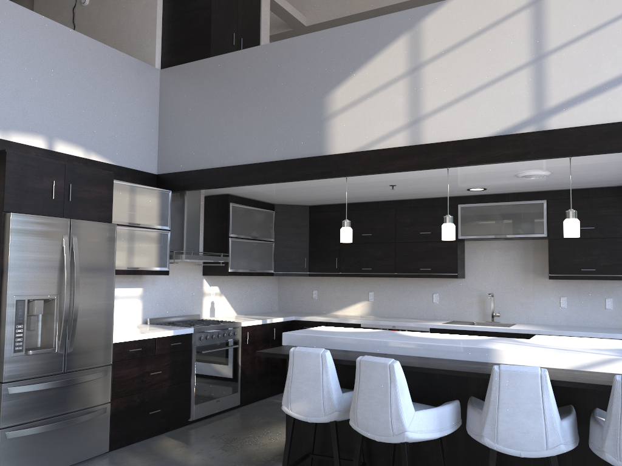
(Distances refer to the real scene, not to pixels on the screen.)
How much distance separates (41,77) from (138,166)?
1191mm

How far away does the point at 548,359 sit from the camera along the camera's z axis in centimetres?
309

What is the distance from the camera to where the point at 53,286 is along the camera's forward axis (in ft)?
12.2

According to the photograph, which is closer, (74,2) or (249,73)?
(249,73)

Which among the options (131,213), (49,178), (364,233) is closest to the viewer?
(49,178)

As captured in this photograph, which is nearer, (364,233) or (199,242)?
(199,242)

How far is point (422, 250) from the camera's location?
614cm

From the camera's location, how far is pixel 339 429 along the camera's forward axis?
3.70m

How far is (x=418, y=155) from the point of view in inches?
162

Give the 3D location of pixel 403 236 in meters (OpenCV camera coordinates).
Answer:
(1.07, -0.06, 6.26)

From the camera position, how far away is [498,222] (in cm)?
574

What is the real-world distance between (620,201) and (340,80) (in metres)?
2.98

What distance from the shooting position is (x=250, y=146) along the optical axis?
494cm

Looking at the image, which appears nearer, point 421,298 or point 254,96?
point 254,96

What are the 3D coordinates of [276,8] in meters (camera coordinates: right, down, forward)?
(-0.42, -2.82, 6.53)

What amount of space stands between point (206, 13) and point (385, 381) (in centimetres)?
419

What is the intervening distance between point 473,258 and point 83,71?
4.46 metres

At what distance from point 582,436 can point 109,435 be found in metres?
3.27

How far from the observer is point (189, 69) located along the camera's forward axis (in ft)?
17.6

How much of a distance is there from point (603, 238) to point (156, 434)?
4.54 meters

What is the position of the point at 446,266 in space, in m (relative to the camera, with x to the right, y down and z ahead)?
(1.51, 0.28, 5.99)

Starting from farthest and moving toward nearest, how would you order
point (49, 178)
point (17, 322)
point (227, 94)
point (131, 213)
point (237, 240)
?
point (237, 240) > point (227, 94) > point (131, 213) > point (49, 178) > point (17, 322)

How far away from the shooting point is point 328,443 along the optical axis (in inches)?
147
